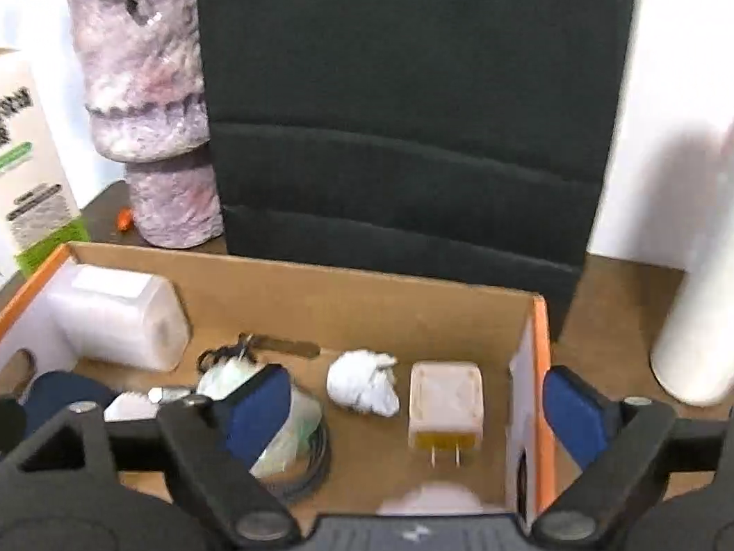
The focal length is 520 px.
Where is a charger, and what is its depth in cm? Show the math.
Location: (445, 408)
Opposite edges: (408, 412), (483, 414)
Apparent size = sqrt((483 - 408)^2 + (414 - 412)^2) = 75 px
Physical size ≈ 3.9 cm
Depth = focal length * physical size / apparent size = 520 * 3.9 / 75 = 27.0 cm
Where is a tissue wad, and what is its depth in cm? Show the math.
Location: (363, 380)
Opposite edges: (326, 375), (394, 387)
Apparent size = sqrt((394 - 326)^2 + (387 - 375)^2) = 69 px
Physical size ≈ 4.0 cm
Depth = focal length * physical size / apparent size = 520 * 4.0 / 69 = 30.1 cm
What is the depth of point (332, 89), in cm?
28.6
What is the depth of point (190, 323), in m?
0.334
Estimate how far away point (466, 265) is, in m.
0.329
